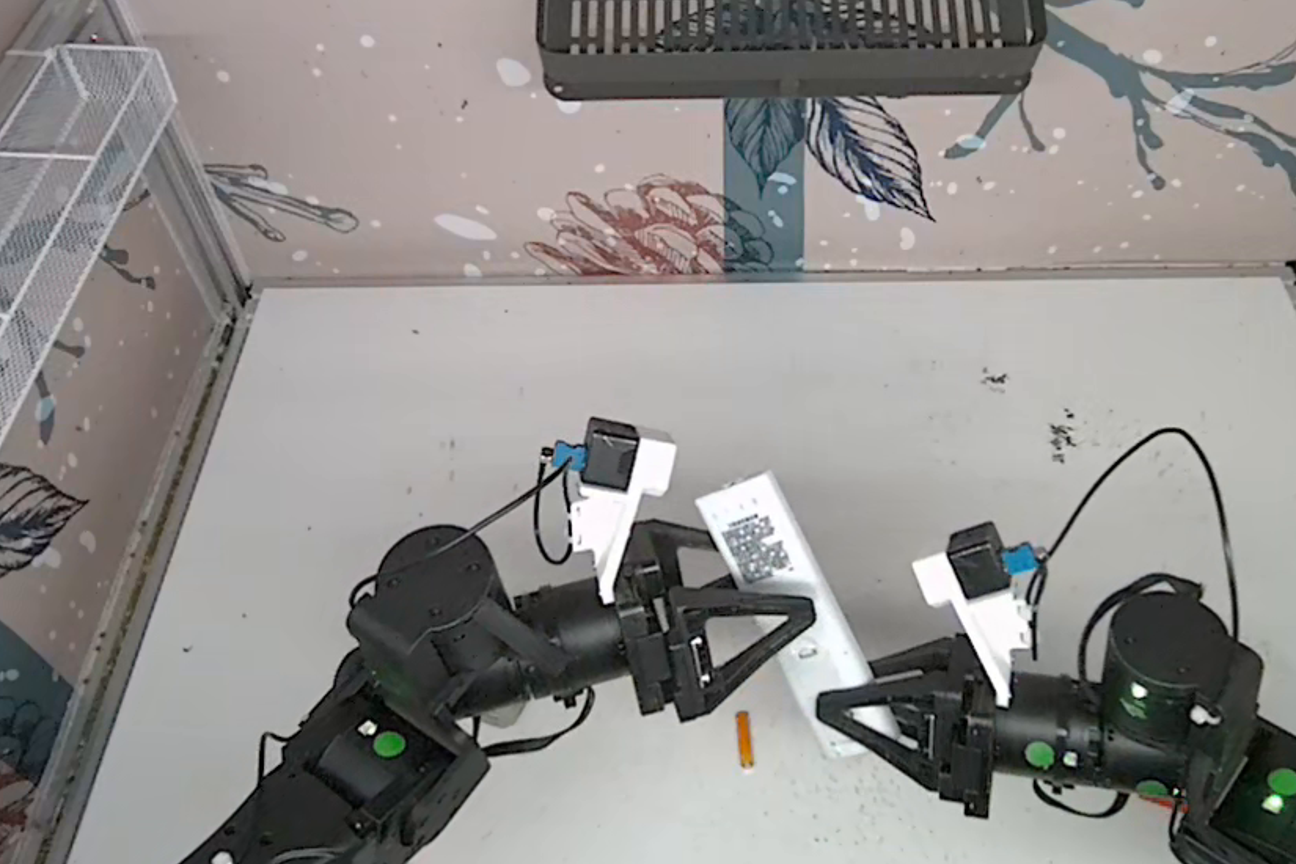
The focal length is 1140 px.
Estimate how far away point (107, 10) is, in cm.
102.6
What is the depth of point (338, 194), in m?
1.223
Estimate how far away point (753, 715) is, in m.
0.926
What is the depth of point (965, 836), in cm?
86.1
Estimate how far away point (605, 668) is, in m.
0.612
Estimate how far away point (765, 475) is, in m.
0.651
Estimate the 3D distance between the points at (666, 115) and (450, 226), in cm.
28.4
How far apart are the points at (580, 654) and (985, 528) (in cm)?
23.4
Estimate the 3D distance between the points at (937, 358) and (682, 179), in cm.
32.8
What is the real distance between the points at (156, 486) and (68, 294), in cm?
39.1
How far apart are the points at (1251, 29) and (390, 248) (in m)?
0.905
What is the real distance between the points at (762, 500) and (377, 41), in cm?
68.7
